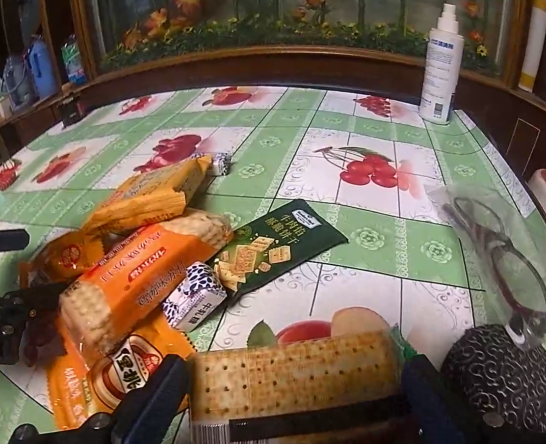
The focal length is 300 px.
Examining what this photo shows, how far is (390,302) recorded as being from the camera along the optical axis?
0.495 ft

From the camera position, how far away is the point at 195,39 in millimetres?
1044

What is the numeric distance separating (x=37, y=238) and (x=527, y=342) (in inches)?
14.25

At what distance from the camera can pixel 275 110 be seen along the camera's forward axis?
0.374 meters

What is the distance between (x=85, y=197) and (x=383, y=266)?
0.276 meters

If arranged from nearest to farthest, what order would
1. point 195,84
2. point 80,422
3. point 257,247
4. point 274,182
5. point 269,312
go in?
1. point 80,422
2. point 269,312
3. point 257,247
4. point 274,182
5. point 195,84

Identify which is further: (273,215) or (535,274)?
(273,215)

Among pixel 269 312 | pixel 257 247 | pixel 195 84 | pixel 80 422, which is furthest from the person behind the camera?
pixel 195 84

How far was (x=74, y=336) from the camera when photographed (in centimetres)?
12.2

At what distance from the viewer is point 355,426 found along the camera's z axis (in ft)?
0.289

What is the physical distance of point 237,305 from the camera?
0.156 metres

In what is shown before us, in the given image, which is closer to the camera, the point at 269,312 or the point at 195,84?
the point at 269,312

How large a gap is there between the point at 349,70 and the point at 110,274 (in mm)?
1056

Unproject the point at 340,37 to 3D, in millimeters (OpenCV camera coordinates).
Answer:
(225, -685, 933)

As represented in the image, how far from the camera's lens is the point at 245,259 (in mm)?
169

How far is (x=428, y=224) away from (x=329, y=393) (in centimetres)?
14.9

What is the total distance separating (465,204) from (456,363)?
0.130m

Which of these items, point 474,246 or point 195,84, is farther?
point 195,84

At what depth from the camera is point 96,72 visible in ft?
3.801

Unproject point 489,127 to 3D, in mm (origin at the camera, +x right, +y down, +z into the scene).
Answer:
(810, -407, 910)

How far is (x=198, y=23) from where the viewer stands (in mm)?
1014

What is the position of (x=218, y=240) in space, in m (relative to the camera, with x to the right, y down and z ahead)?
(-0.031, 0.010, 0.168)

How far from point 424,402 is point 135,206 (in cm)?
17.8
